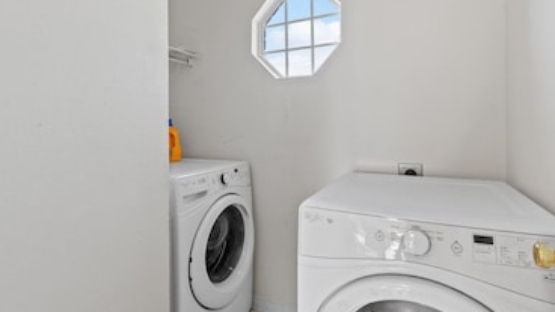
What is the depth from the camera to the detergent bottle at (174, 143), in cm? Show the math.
Edge pixels: (172, 119), (173, 163)
Physical span across the line of sight ≈ 27.8 cm
Apparent span = sqrt((173 - 172)^2 + (163 - 119)^2) = 44 px
Focal length ≈ 310 px
Distance = focal length * physical span / apparent span = 310 * 27.8 / 44 = 195.9 cm
